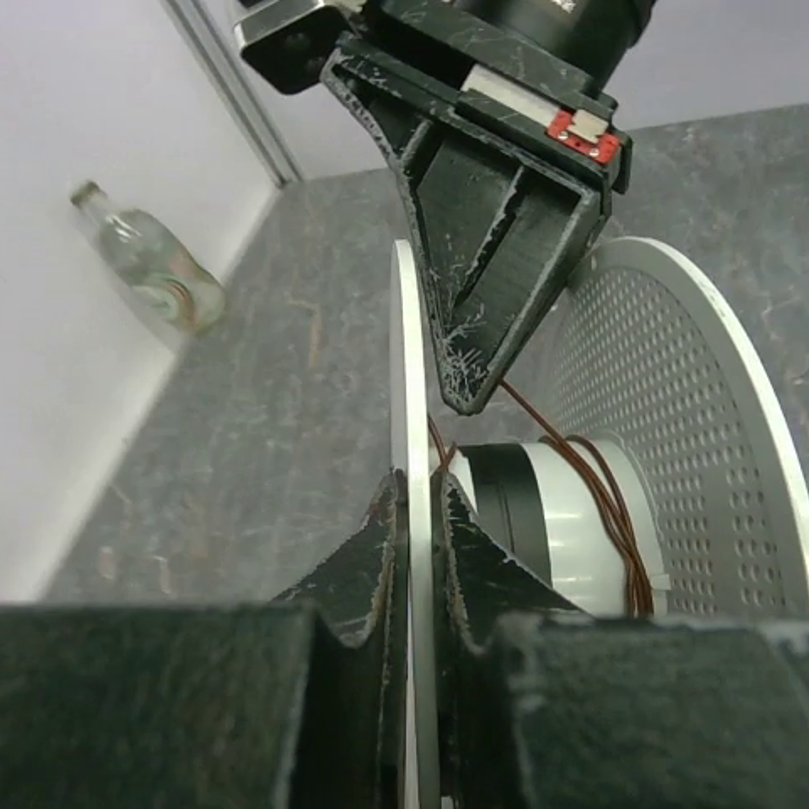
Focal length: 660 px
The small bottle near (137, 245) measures 6.4 centimetres across.
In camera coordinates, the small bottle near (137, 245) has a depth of 60.9 centimetres.
